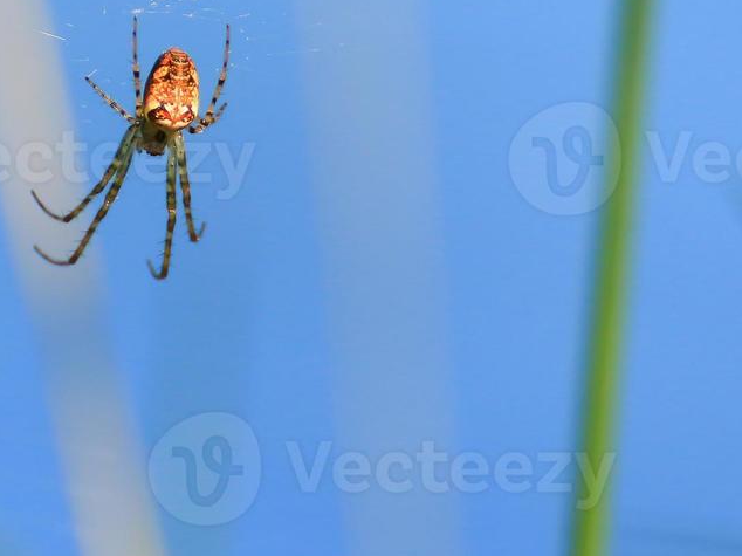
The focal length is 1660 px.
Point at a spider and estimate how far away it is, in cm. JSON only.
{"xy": [152, 137], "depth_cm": 14.9}
